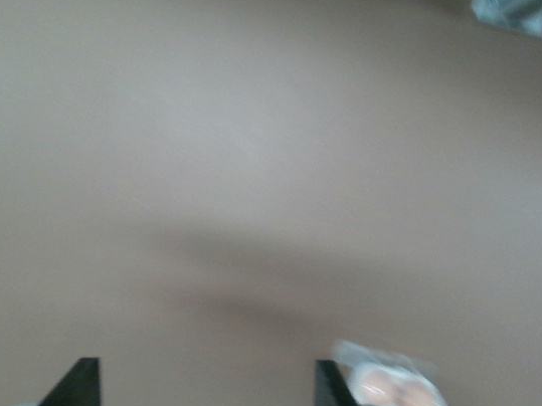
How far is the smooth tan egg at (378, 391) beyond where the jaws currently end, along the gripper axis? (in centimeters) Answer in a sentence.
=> Along the tool axis, the smooth tan egg at (378, 391) sits beyond the tool tip by 28.4 cm.
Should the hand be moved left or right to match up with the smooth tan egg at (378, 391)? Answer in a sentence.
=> With the gripper as reference, the smooth tan egg at (378, 391) sits to the right.
